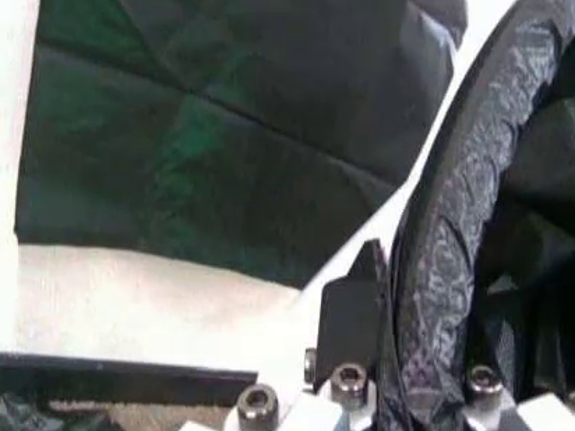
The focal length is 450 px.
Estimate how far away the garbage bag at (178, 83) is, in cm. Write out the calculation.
Actual span ≈ 32.0 cm
Edge pixels: (34, 66), (433, 115)
Apparent span = √((433 - 34)² + (115 - 66)²) = 402 px
Distance from the camera = focal length × actual span / apparent span = 450 × 32.0 / 402 = 35.8 cm
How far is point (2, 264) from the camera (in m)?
0.378
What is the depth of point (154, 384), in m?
0.530
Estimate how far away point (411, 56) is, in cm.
39.2
